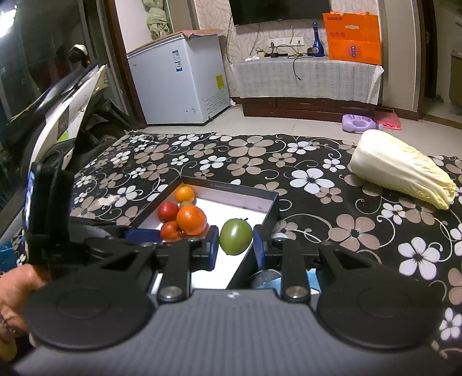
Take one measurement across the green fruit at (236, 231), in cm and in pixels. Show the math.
Real size ~ 2.5 cm
Opposite edges: (236, 218), (236, 255)
Size in pixels = 255 - 218 = 37 px
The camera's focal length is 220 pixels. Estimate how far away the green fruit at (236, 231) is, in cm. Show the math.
Depth = focal length * real size / size in pixels = 220 * 2.5 / 37 = 14.9 cm
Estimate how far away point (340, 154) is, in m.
0.399
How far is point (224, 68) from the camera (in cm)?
208.4
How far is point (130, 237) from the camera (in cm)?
24.0
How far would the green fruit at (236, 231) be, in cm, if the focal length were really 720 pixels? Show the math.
Depth = focal length * real size / size in pixels = 720 * 2.5 / 37 = 48.6 cm
